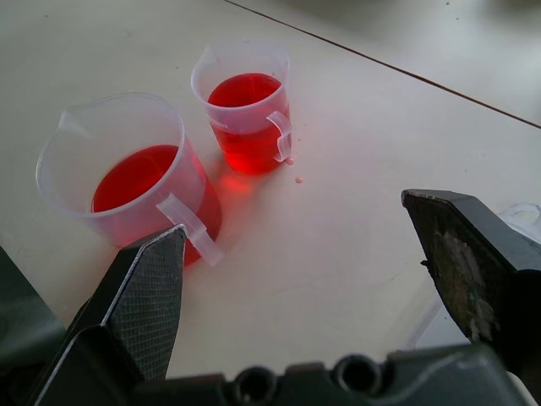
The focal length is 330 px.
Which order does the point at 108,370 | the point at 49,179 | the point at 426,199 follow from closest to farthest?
the point at 108,370 → the point at 426,199 → the point at 49,179

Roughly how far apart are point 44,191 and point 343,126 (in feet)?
0.801

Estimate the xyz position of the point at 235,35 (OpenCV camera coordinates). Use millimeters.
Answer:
(-38, -200, 399)

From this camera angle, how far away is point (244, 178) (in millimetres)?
294

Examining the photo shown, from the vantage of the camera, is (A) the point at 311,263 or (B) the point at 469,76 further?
(B) the point at 469,76

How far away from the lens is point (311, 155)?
0.300 meters

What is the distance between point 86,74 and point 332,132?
0.303 m

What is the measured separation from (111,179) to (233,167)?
10.0 cm

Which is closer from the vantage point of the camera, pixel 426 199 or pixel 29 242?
pixel 426 199

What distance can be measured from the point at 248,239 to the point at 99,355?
0.205 meters

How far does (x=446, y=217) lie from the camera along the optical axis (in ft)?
0.254

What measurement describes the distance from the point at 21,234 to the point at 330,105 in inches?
12.09

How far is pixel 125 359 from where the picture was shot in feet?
0.207

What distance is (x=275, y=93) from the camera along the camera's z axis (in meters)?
0.236

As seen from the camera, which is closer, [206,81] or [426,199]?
[426,199]

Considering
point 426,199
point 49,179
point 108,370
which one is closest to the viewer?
point 108,370

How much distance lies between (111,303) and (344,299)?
0.199 m

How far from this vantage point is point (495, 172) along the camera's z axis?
0.273 metres

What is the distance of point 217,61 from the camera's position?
0.860 feet

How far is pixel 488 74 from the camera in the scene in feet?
1.088

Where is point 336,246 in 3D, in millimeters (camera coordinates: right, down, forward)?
(54, 34, 256)

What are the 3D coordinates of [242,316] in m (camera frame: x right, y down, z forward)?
(-0.017, 0.081, 0.234)

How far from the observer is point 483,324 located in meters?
0.067
